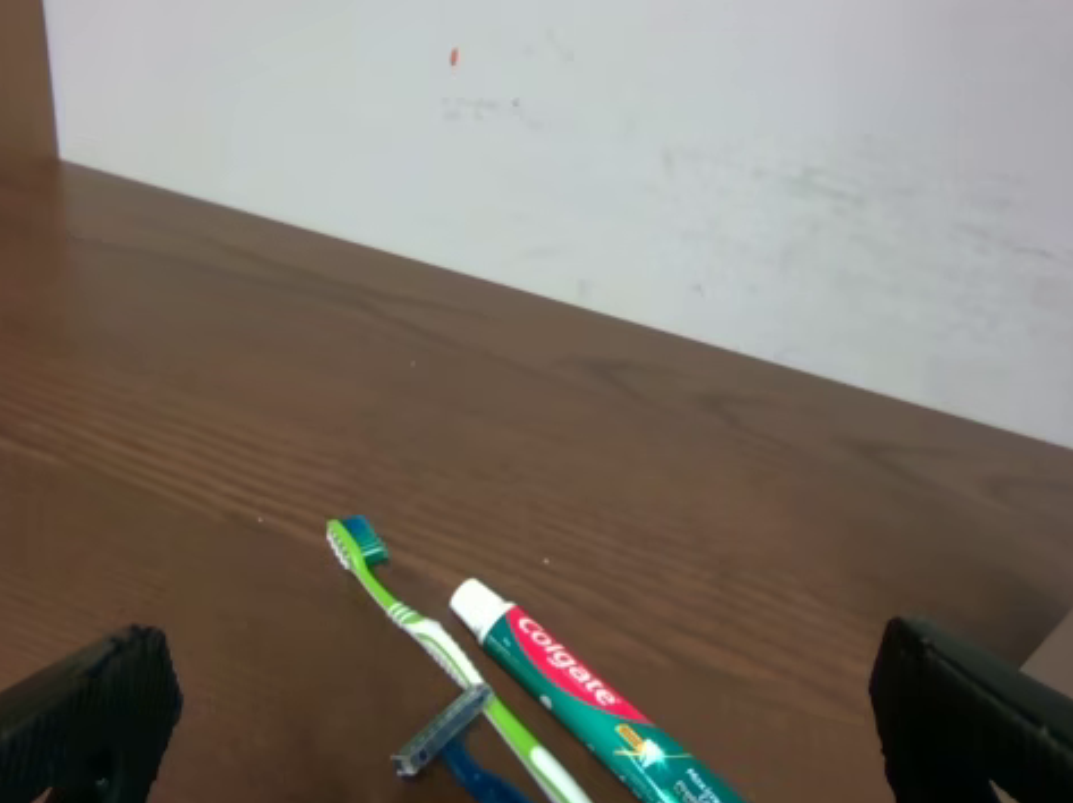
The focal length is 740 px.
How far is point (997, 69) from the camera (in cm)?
48.1
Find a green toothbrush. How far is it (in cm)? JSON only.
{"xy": [352, 536], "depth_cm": 33.1}
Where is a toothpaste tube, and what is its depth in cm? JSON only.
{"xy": [649, 751], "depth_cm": 26.1}
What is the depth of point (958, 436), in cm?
56.7
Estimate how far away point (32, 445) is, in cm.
35.4
